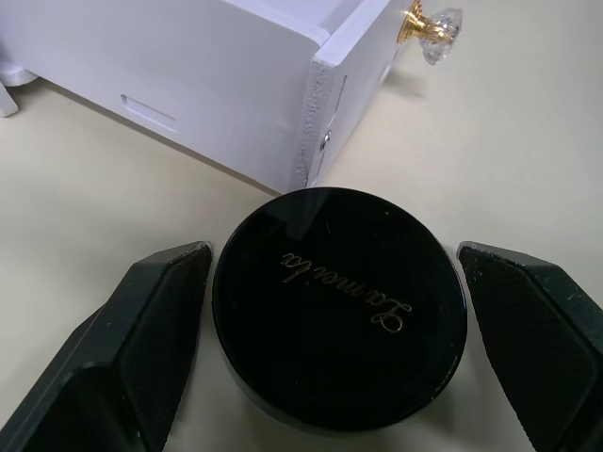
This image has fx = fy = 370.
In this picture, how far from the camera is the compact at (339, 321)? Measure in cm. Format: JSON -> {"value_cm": 7.2}
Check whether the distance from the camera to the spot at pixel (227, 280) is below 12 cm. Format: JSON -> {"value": true}
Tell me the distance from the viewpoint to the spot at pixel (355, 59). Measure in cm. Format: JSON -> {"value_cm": 8.3}
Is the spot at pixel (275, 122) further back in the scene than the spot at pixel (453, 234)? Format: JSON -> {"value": false}
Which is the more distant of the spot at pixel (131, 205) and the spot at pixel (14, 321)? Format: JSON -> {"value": "spot at pixel (131, 205)"}
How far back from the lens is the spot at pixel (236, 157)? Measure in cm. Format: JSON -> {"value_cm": 10.5}
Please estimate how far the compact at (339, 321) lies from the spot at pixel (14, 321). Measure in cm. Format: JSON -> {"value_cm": 7.7}
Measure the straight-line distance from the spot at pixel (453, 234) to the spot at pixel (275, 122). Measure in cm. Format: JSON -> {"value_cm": 6.2}
